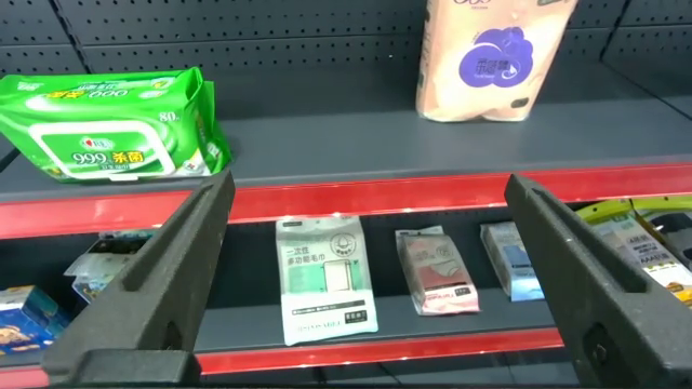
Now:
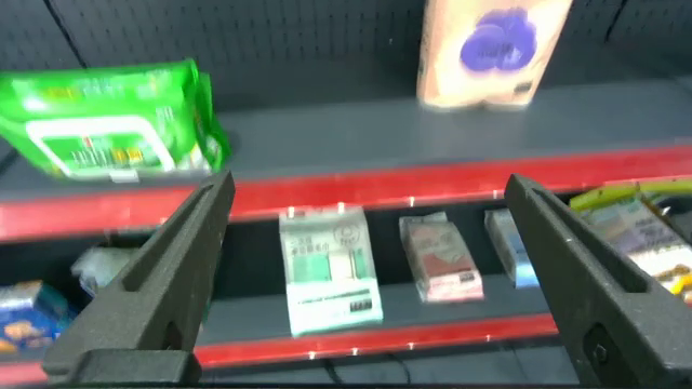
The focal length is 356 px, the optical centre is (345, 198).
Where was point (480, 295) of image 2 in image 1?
[476, 309]
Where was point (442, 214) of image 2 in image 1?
[439, 228]
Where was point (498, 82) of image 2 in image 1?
[496, 97]
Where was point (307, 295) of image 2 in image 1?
[302, 305]
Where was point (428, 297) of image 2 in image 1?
[424, 310]
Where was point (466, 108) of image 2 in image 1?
[464, 122]
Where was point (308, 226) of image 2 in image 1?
[305, 235]
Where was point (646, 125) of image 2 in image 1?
[638, 142]
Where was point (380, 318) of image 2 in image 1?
[374, 329]
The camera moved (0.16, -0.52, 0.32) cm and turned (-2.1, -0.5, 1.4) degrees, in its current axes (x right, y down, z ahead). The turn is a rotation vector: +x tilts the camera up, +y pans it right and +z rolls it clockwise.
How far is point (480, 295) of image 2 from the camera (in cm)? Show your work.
Same point in image 1: (476, 309)
Lens distortion: small
Corrected for the turn = (476, 309) rotated by (2.1, 0.5, -1.4) degrees = (481, 292)
Parallax in y = 292 - 295 = -3 px, too small to triangulate
Depth by eye ≈ 69.3 cm
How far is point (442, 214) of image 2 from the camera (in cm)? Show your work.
Same point in image 1: (439, 228)
Lens distortion: small
Corrected for the turn = (439, 228) rotated by (2.1, 0.5, -1.4) degrees = (443, 213)
Parallax in x = 443 - 442 = 1 px, too small to triangulate
Depth by eye ≈ 84.9 cm
